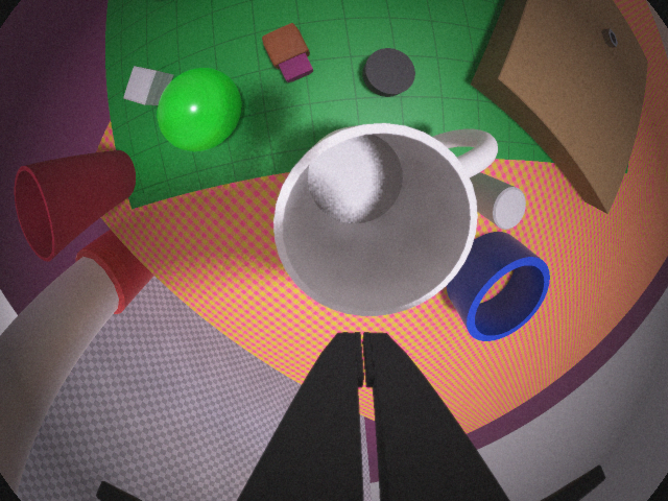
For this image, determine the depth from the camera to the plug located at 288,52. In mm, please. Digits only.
119
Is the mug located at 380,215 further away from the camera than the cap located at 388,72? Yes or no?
yes
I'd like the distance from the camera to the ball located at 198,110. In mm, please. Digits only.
102
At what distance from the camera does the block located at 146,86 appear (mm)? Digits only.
110
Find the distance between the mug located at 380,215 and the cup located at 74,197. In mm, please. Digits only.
216
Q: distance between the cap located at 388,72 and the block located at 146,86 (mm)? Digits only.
162
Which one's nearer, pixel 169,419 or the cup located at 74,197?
cup located at 74,197
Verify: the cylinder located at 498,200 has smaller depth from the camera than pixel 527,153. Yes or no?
yes
